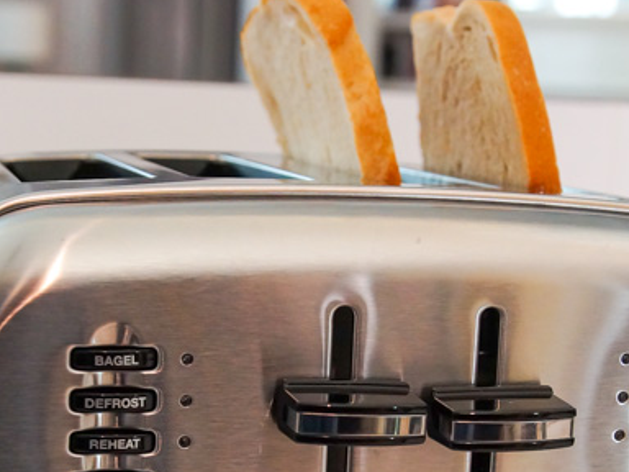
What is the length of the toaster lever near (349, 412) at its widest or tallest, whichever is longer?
Approx. 4.1 cm.
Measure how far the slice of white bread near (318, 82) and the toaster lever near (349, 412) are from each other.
Approx. 19.4 cm.
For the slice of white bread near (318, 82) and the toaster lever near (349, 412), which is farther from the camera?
The slice of white bread.
